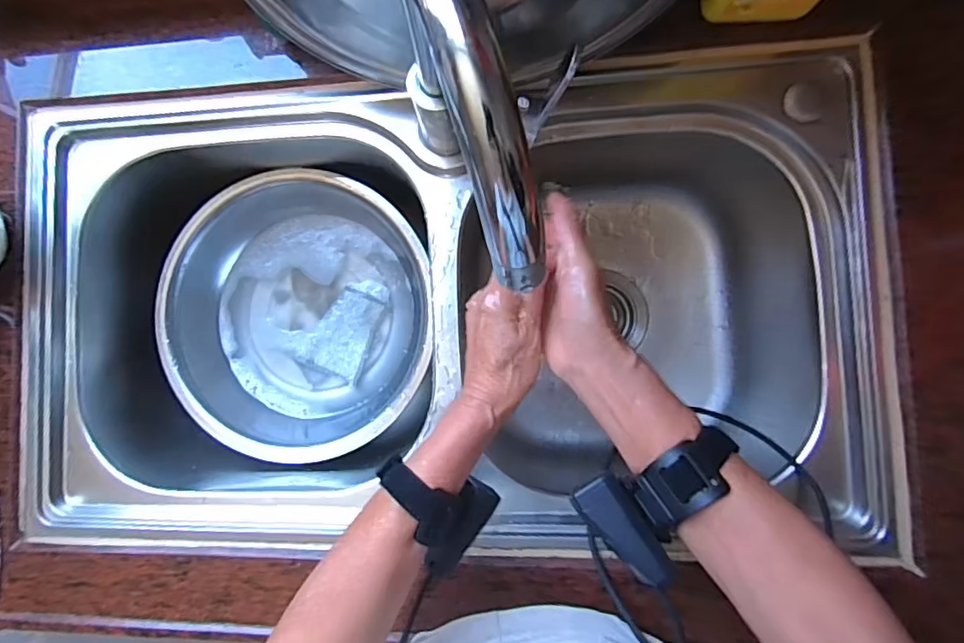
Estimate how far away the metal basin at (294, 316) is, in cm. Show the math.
Edge pixels: (292, 168), (292, 464)
True size: about 35.7 cm
Apparent size = 464 - 168 = 296 px
Focal length: about 560 px
Depth = focal length * true size / apparent size = 560 * 35.7 / 296 = 67.5 cm
